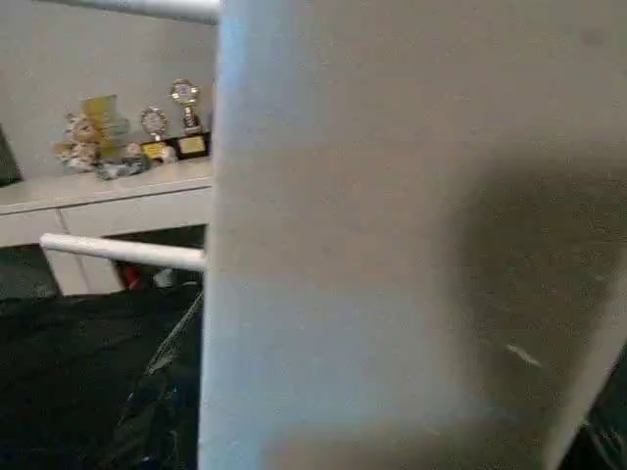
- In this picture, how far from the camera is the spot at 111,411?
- 39.6 centimetres
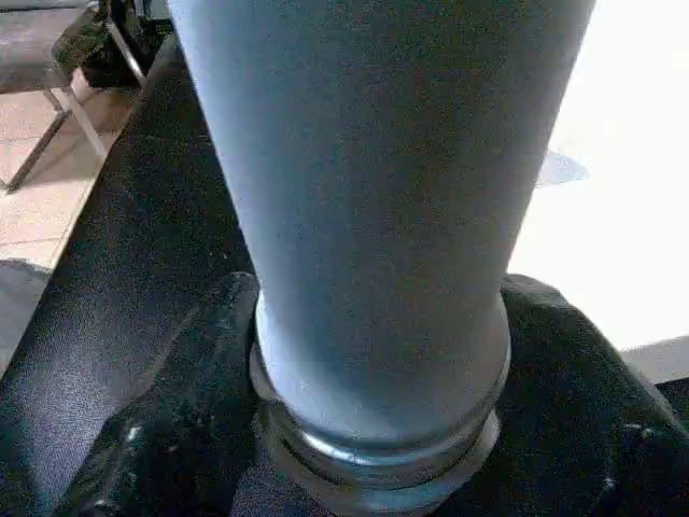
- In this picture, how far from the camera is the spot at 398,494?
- 8.2 centimetres
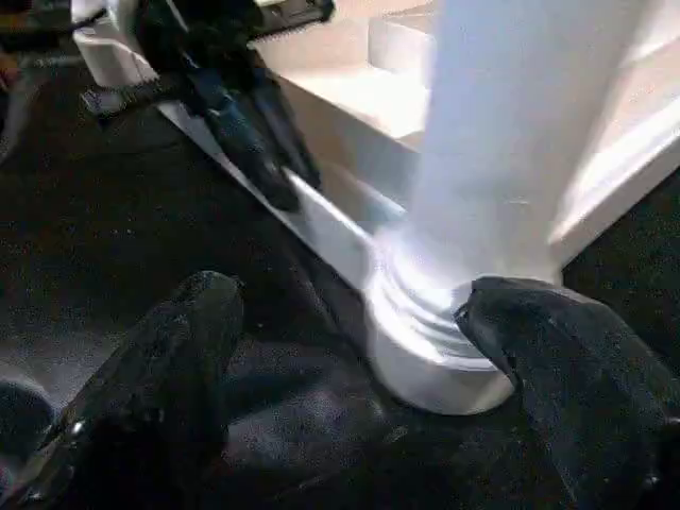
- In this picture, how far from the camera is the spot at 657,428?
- 5.3 centimetres
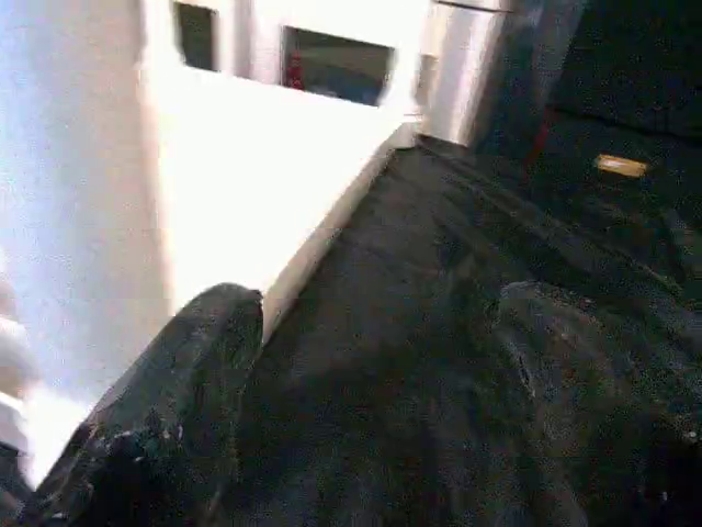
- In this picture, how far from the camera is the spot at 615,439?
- 6.9 centimetres
